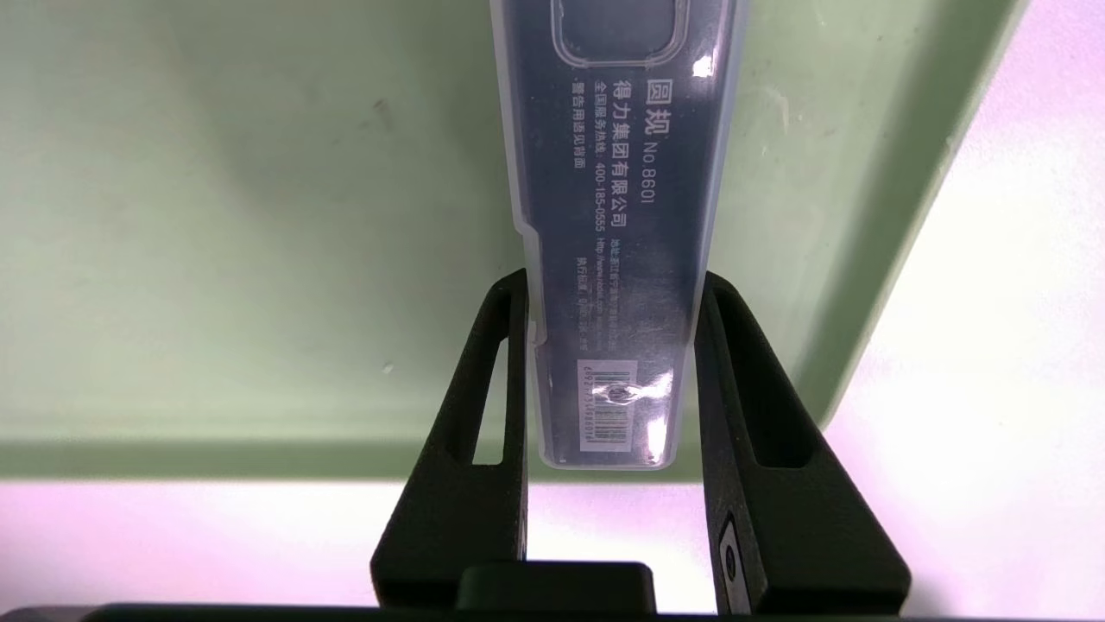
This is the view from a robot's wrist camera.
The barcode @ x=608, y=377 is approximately 1.2 centimeters in width.
